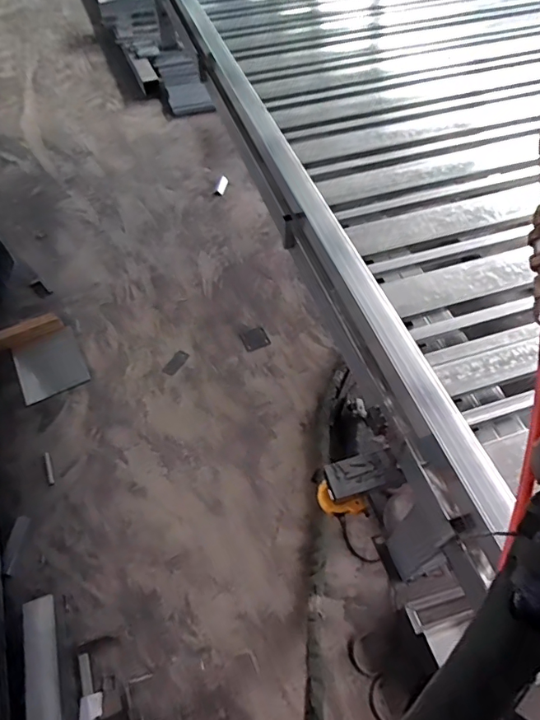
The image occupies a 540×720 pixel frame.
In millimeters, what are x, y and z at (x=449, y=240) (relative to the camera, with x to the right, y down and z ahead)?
(341, -227, 885)

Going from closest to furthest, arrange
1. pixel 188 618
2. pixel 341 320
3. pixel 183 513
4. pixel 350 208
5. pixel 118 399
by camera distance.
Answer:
pixel 341 320 → pixel 350 208 → pixel 188 618 → pixel 183 513 → pixel 118 399

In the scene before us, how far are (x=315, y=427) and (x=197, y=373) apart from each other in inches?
19.86

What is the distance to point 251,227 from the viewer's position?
2316mm

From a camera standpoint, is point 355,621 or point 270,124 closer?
point 270,124

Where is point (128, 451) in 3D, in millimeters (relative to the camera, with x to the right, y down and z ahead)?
(-490, 317, 1603)

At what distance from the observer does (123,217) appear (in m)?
2.42

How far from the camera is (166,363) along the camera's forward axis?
5.965 ft

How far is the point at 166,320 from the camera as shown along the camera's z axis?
198.4 centimetres

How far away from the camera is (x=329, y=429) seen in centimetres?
159.4

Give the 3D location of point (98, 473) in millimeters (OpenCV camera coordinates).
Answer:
(-578, 381, 1564)

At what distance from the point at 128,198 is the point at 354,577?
6.900 feet

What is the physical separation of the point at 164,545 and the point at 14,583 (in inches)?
16.71

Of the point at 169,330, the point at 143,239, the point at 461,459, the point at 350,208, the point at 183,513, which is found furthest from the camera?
the point at 143,239

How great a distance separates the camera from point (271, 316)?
1939 mm

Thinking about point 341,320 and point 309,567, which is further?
point 309,567

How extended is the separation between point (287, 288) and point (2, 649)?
5.027 ft

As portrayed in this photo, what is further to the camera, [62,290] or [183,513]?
[62,290]

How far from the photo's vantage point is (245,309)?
1.99 meters

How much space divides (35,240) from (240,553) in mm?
1813

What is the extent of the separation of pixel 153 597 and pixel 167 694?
0.23 metres

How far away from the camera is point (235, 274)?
7.048ft

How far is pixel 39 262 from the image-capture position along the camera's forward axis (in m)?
2.15
